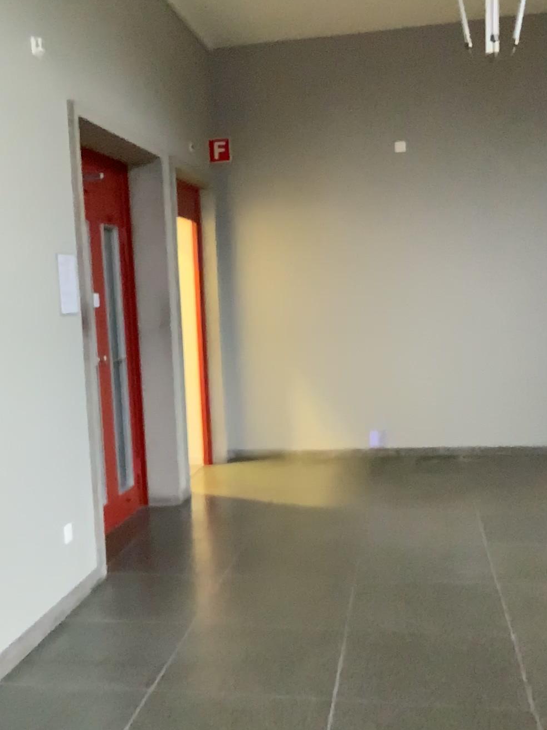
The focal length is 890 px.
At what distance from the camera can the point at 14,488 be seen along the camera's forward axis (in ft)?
12.4

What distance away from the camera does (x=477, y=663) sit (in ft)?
11.4

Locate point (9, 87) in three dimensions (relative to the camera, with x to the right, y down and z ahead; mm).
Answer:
(-1130, -1190, 3810)

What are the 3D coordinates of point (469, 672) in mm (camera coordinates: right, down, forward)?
(740, 1162, 3397)

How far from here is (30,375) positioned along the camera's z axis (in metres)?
4.02

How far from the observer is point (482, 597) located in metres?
4.19

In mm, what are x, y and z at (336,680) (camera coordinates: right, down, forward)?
(234, 1185, 3347)

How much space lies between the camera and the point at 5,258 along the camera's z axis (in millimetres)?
3735

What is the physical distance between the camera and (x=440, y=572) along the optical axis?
15.0 ft

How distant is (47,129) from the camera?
14.0 feet

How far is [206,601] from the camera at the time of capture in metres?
4.25

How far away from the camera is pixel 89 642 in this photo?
376 centimetres
